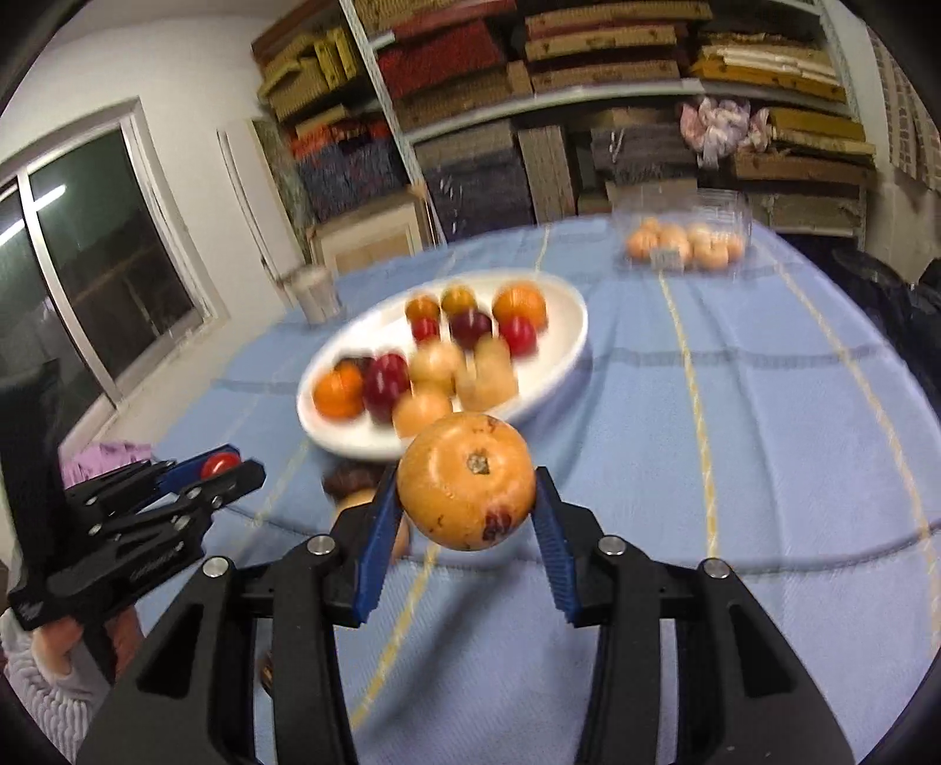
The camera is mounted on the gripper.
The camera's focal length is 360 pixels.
Question: the larger orange-yellow fruit located at (465,479) how wide
Use inches.
Answer: Around 1.8 inches across.

Question: Is the plate located at (383,328) farther from the camera than the red tomato located at (517,330), or is it the other way around?
Answer: The plate lies farther out.

Question: Please tell me the depth of the dark fruit located at (469,325) as seen from the camera. Use inches.
Answer: About 12.1 inches from the camera.

Question: What's the camera's distance to the larger orange-yellow fruit located at (465,479)? Use inches.
Answer: Around 4.1 inches.

